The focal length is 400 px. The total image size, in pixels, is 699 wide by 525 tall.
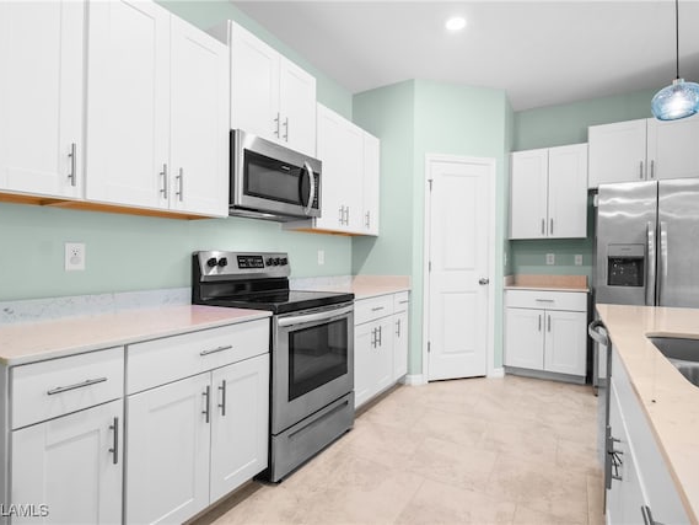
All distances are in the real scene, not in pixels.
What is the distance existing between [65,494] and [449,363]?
10.2ft

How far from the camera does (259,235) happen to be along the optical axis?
2.86 metres

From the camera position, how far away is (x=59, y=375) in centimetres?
122

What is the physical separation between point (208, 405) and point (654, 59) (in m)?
4.16

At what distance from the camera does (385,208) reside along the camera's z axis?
3.84m

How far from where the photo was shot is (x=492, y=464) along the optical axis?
2244mm

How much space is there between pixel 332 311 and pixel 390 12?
6.69ft

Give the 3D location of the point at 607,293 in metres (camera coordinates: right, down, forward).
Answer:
(2.15, 0.26, 3.34)

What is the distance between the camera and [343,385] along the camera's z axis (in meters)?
2.56

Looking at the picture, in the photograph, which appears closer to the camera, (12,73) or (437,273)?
(12,73)

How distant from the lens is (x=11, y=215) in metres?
1.63

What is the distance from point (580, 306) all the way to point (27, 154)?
4.01 m

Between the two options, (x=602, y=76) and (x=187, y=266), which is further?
(x=602, y=76)

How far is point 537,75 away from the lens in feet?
11.9

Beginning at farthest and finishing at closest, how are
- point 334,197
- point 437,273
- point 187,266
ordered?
point 437,273 > point 334,197 > point 187,266

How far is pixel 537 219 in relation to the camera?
13.4 feet

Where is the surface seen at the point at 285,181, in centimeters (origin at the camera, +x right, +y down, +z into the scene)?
(-40, -51, 253)

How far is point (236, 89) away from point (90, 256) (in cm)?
114

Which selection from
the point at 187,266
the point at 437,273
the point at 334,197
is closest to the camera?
the point at 187,266

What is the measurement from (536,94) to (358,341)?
3.12 m

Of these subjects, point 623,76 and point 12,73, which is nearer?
point 12,73

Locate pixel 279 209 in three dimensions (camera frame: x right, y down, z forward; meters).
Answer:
(-0.43, -0.32, 2.48)

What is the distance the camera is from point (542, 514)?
5.92ft
